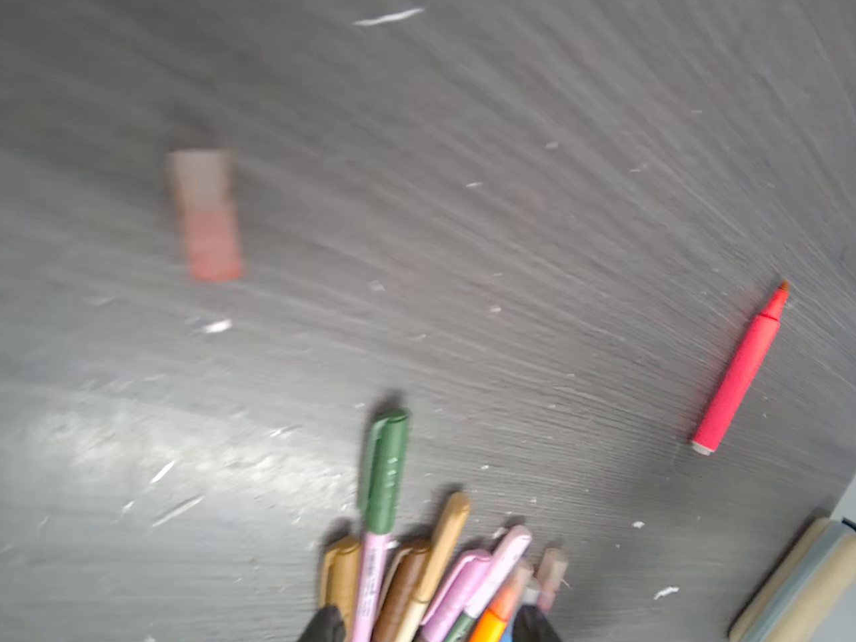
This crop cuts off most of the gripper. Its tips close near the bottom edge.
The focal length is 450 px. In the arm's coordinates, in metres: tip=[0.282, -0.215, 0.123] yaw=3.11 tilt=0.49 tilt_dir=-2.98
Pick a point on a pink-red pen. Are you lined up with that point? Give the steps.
Pink-red pen: pixel (739, 371)
Spot straight below the gripper: (295, 416)
Error right in the image ≈ 0.299 m
Error up in the image ≈ -0.028 m, after correcting for the viewing angle (in raw pixels, the point is above the landing spot)
Image right, in the arm's axes = (cos(yaw), sin(yaw)) = (cos(3.11), sin(3.11)) = (-1.000, 0.032)
Image up, in the arm's axes = (-sin(yaw), cos(yaw)) = (-0.032, -1.000)
Move = error right * image right + error up * image up = 0.299 * (-1.000, 0.032) + (-0.028) * (-0.032, -1.000) = (-0.298, 0.038) m
New position = tip + move = (0.282, -0.215) + (-0.298, 0.038) = (-0.016, -0.177) m
Distance to move = sqrt((-0.298)^2 + 0.038^2) = 0.300 m
Lined up (within 0.02 m)? 0.300 >= 0.02, so no
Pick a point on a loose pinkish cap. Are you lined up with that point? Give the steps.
Loose pinkish cap: pixel (206, 216)
Spot straight below the gripper: (295, 416)
Error right in the image ≈ -0.022 m
Error up in the image ≈ 0.075 m
Image right, in the arm's axes = (cos(yaw), sin(yaw)) = (cos(3.11), sin(3.11)) = (-1.000, 0.032)
Image up, in the arm's axes = (-sin(yaw), cos(yaw)) = (-0.032, -1.000)
Move = error right * image right + error up * image up = -0.022 * (-1.000, 0.032) + 0.075 * (-0.032, -1.000) = (0.020, -0.076) m
New position = tip + move = (0.282, -0.215) + (0.020, -0.076) = (0.302, -0.291) m
Distance to move = sqrt(0.020^2 + (-0.076)^2) = 0.079 m
Lined up (within 0.02 m)? 0.079 >= 0.02, so no
